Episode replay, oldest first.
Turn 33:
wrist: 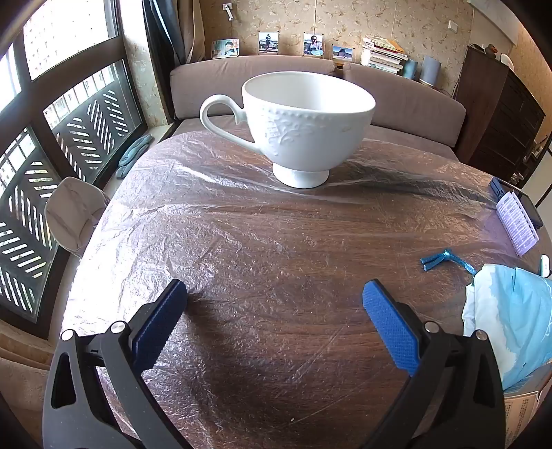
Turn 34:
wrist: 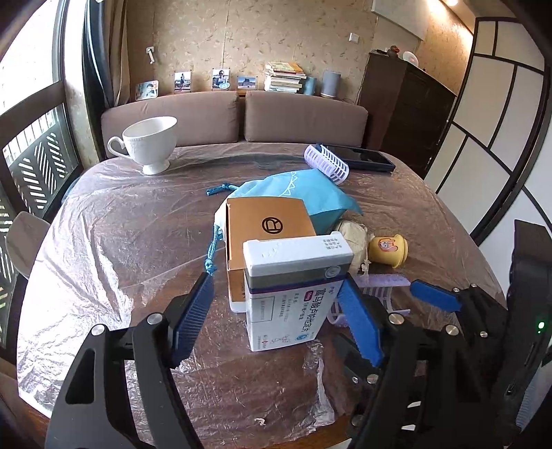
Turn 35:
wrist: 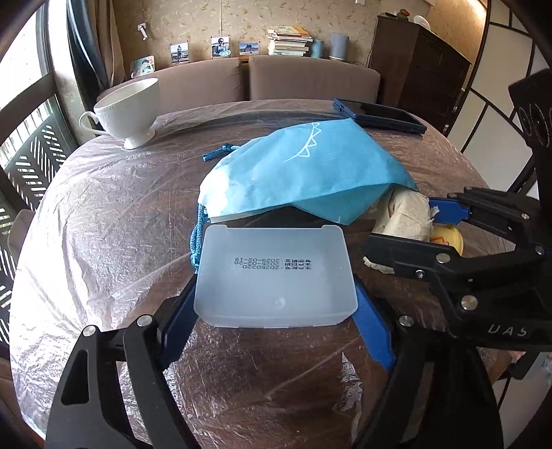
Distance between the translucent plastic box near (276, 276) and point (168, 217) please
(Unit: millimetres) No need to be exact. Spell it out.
One hundred millimetres

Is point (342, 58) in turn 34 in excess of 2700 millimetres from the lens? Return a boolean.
False

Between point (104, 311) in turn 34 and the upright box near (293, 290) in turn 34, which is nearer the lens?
The upright box near (293, 290) in turn 34

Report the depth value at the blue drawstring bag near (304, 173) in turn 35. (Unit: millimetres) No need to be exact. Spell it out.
One hundred seven millimetres

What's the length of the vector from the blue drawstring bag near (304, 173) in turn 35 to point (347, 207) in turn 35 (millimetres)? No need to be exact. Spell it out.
Thirty millimetres

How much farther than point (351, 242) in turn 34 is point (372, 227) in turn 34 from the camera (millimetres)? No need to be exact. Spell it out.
Eighty-seven millimetres

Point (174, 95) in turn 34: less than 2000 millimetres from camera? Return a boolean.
True

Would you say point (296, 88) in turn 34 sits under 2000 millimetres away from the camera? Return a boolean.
True

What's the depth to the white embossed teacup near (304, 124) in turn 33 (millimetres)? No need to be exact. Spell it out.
Ninety-six millimetres

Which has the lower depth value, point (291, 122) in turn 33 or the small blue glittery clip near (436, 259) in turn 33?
Point (291, 122) in turn 33

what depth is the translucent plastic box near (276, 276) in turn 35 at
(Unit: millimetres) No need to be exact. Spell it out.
One hundred one millimetres

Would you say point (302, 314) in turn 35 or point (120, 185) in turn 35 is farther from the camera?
Point (120, 185) in turn 35

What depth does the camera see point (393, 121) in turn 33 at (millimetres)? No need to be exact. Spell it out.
One thousand twenty millimetres

